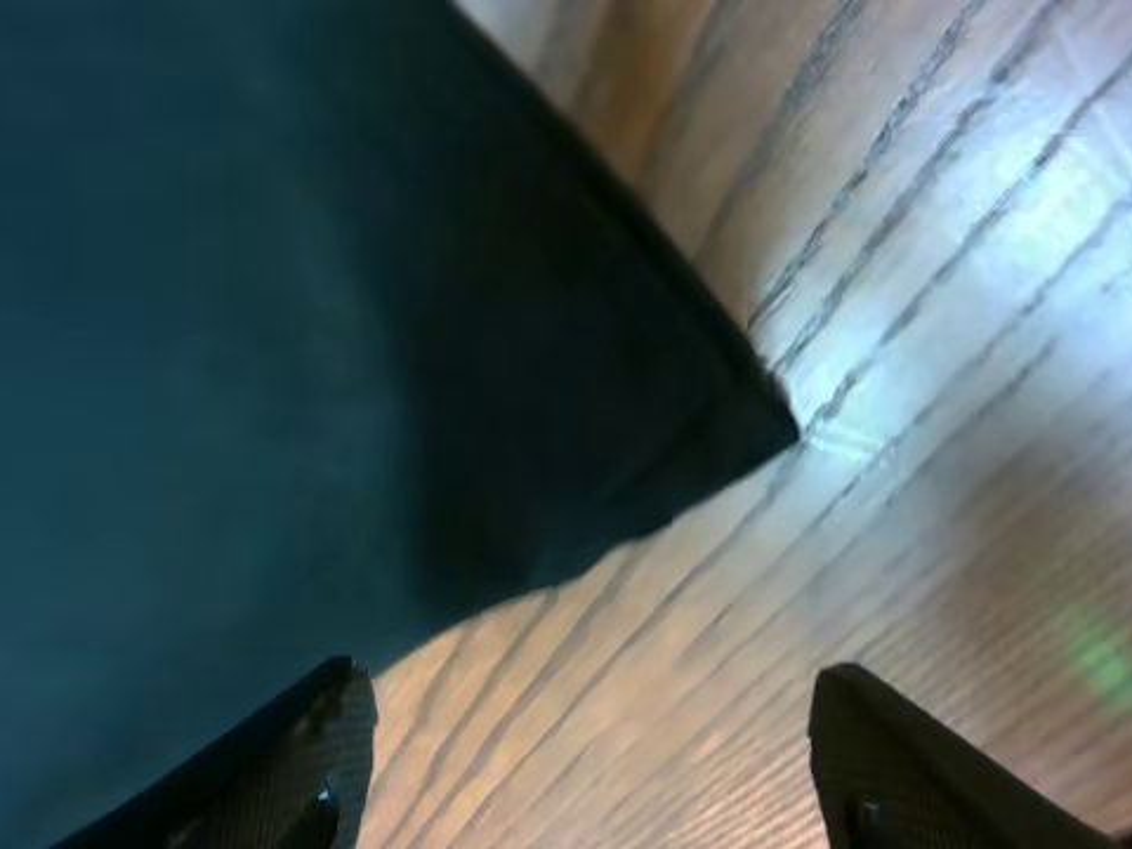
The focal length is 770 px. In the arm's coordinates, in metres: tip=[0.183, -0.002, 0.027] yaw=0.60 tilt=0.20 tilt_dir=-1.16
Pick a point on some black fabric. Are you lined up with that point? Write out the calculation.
Black fabric: at (295, 364)
Spot straight below the gripper: (598, 501)
Error right in the picture ≈ -0.047 m
Error up in the picture ≈ 0.022 m
Picture right, in the arm's axes = (cos(yaw), sin(yaw)) = (cos(0.60), sin(0.60)) = (0.825, 0.565)
Picture up, in the arm's axes = (-sin(yaw), cos(yaw)) = (-0.565, 0.825)
Move = error right · picture right + error up · picture up = -0.047 · (0.825, 0.565) + 0.022 · (-0.565, 0.825) = (-0.051, -0.008) m
New position = tip + move = (0.183, -0.002) + (-0.051, -0.008) = (0.132, -0.010) m
Distance to move = √((-0.051)² + (-0.008)²) = 0.052 m
Lined up (within 0.02 m)? 0.052 ≥ 0.02, so no
